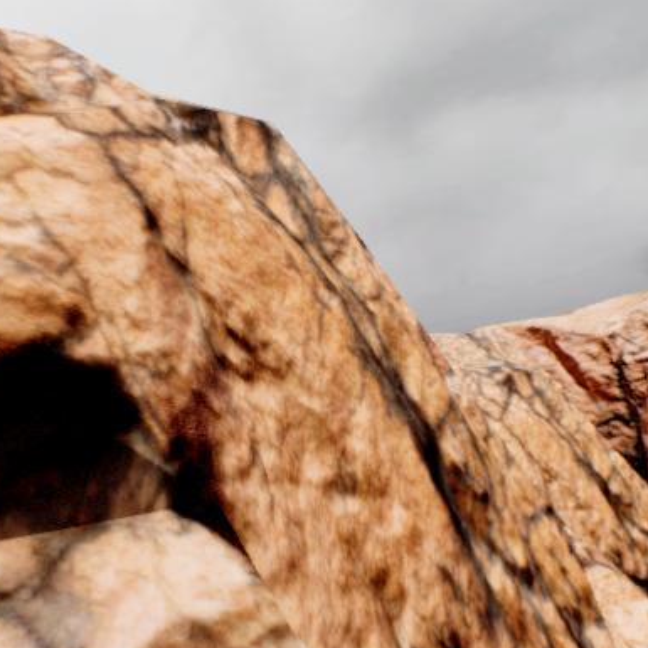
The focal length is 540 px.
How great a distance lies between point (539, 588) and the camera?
1029 centimetres

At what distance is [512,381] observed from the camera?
3269 centimetres

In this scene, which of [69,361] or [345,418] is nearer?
[69,361]

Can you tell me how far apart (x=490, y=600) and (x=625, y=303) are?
50452mm

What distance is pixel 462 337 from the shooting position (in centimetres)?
3699

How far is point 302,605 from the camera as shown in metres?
4.81

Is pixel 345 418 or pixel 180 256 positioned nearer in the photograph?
pixel 180 256

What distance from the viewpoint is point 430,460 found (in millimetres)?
8934

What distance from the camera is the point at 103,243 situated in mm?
4674

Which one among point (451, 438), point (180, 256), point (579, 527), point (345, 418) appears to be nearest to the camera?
point (180, 256)

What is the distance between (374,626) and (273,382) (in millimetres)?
2867

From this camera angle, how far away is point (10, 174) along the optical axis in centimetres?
444

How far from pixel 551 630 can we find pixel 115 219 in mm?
9903

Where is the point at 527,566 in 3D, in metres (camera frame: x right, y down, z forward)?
(3.62, 4.42, 10.29)

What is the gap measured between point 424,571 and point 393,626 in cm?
124

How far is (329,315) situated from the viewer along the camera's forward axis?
821cm

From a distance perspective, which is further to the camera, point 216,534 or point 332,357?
point 332,357

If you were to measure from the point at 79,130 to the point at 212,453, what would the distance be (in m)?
3.95

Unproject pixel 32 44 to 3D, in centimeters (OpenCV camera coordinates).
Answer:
(-422, -405, 741)

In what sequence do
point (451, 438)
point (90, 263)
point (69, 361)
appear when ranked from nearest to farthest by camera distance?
point (69, 361), point (90, 263), point (451, 438)

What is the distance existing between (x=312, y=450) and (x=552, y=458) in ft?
90.2

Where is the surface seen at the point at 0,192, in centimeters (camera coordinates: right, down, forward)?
(-269, -110, 418)

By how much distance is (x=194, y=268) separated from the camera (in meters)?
5.97
